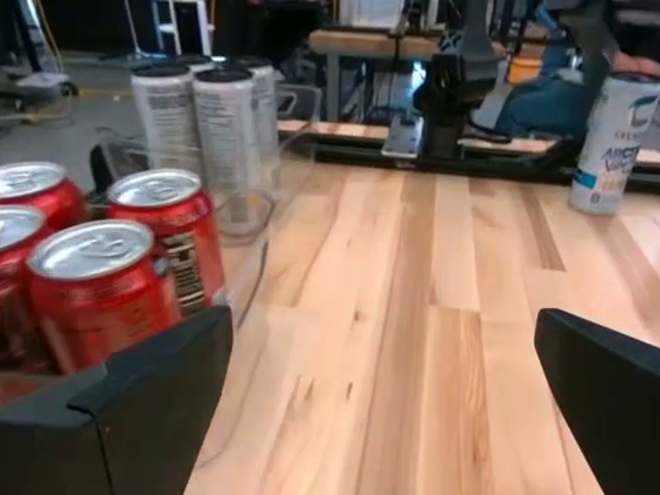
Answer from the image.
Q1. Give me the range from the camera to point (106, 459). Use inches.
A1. Roughly 2.4 inches.

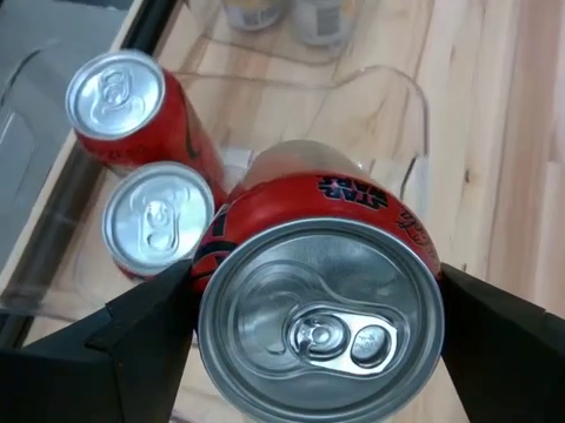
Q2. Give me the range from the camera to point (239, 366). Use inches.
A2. Roughly 3.3 inches.

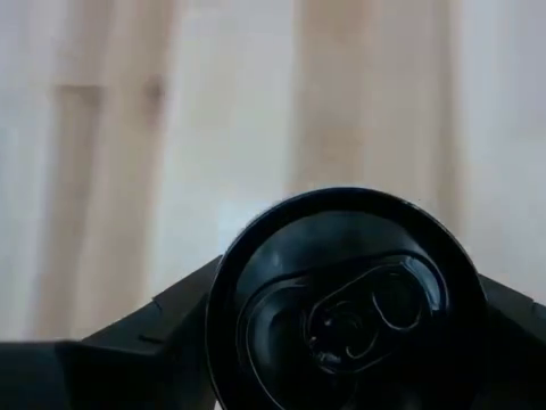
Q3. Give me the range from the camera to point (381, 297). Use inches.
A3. Roughly 2.8 inches.

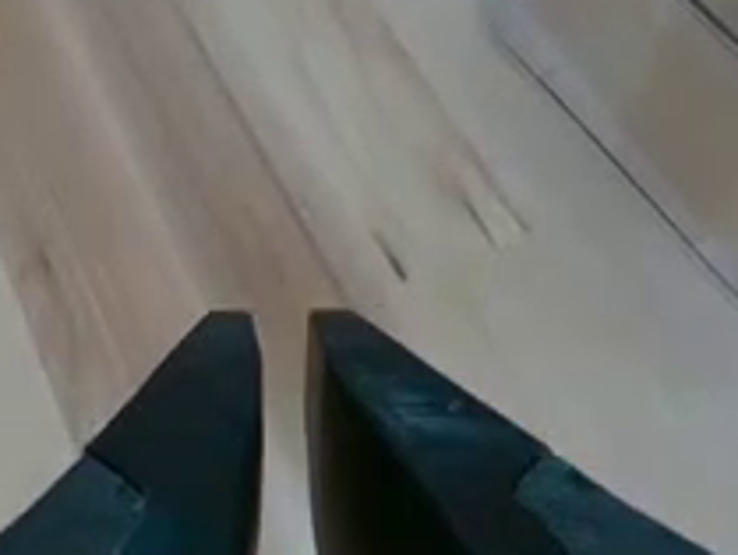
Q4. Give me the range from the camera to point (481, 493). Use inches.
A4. Roughly 2.9 inches.

